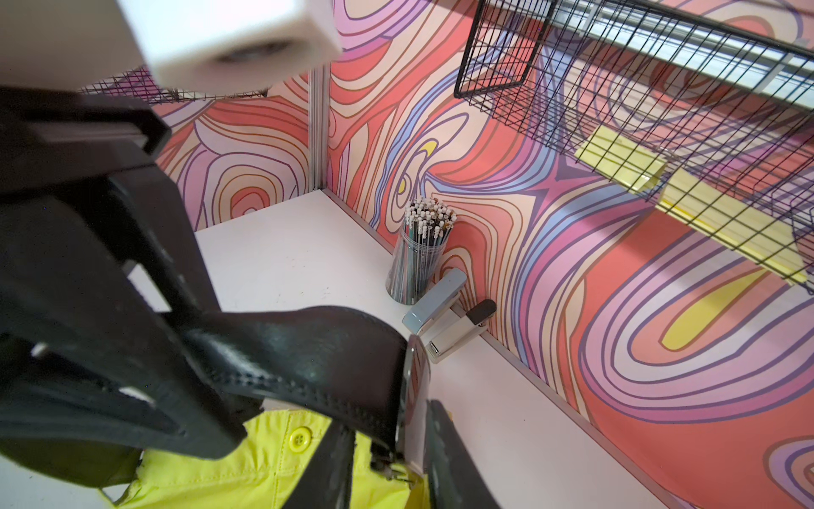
For the TCP to aim directly at the buckle at <413, 387>, the required in-plane correction is 0.007 m right and 0.001 m up.
The distance separating the stapler at <459, 330> from the fingertips is 0.432 m.
Along the tool axis, the buckle at <413, 387> sits beyond the tool tip by 0.010 m.
